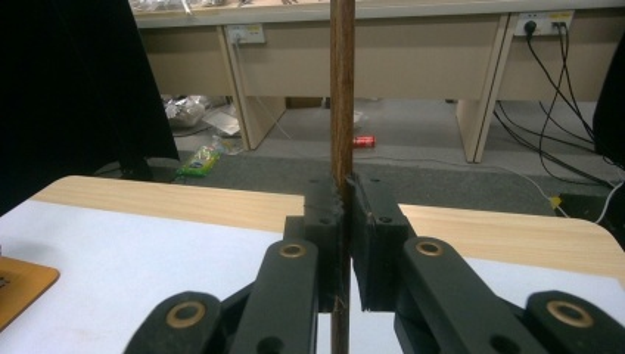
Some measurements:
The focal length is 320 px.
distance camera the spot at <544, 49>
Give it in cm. 122.1cm.
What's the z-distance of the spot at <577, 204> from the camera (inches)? 50.1in.
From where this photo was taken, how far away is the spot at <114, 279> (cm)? 33.2cm.
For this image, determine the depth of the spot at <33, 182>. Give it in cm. 127.4cm.
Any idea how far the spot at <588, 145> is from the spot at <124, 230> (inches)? 81.7in.
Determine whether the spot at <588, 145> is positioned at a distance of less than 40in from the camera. No.
